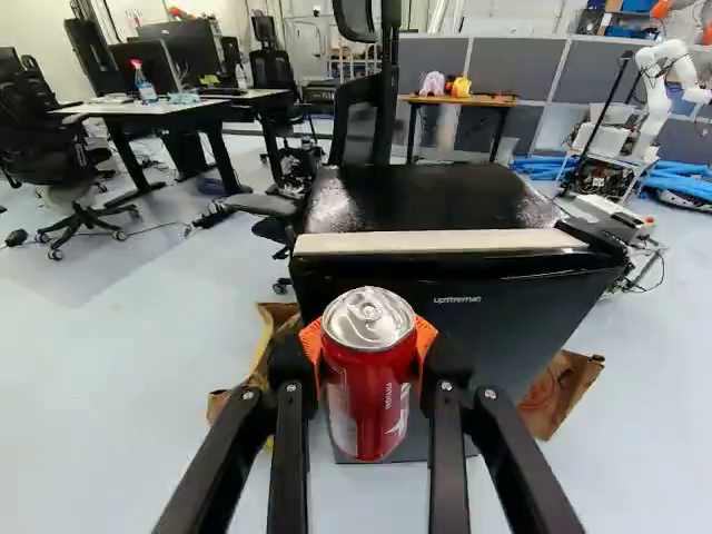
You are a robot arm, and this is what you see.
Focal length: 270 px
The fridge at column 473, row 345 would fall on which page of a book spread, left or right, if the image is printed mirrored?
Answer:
Left.
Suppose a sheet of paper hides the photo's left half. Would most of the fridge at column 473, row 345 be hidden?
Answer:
No.
